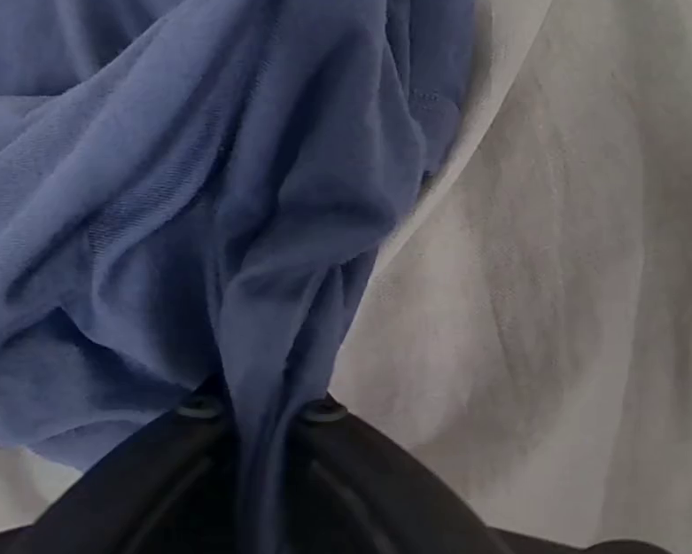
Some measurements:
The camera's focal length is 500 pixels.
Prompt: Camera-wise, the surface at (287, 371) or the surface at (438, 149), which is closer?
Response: That would be the surface at (287, 371).

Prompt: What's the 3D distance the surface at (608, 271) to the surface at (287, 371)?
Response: I get 8.7cm.

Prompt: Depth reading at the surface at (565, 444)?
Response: It's roughly 12.5cm from the lens.

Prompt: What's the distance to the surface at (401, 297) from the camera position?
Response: The camera is 13.3cm from the surface at (401, 297).

